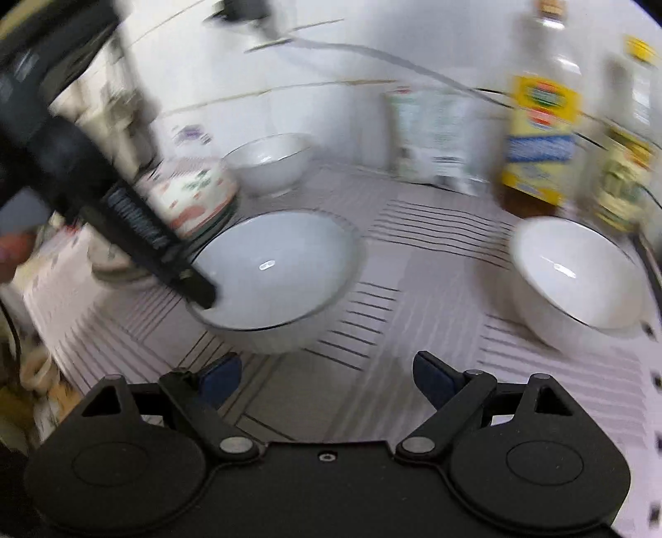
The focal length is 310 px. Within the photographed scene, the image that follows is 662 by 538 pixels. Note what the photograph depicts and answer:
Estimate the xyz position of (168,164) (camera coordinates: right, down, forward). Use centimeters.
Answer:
(-35.6, -27.0, 57.4)

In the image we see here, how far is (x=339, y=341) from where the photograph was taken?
21.4 centimetres

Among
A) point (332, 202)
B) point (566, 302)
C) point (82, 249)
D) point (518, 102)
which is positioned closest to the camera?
point (566, 302)

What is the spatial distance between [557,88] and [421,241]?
21.5cm

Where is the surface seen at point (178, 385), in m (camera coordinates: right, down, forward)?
(-0.046, 0.030, 0.081)

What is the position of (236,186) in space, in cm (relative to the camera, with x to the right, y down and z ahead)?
(-10.5, -11.3, 32.3)

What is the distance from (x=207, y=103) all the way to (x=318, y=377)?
1.729ft

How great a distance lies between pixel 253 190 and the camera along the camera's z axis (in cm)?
36.2

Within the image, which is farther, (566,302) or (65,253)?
(65,253)

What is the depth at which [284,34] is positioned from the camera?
32.3 cm

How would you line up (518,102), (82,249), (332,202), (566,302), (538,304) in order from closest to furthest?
(538,304)
(566,302)
(518,102)
(332,202)
(82,249)

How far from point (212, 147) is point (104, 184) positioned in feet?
1.79

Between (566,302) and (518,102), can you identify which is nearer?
(566,302)

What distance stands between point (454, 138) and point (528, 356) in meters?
0.25

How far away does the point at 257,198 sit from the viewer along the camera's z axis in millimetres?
386

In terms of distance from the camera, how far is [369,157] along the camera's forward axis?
0.42m

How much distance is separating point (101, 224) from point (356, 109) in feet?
1.28

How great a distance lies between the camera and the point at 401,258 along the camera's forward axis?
268mm

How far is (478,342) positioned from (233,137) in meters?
0.52

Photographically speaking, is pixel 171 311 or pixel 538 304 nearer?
pixel 538 304

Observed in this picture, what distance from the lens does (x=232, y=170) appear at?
335 millimetres

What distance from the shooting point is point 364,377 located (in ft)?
0.63

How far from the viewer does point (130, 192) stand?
0.08 metres
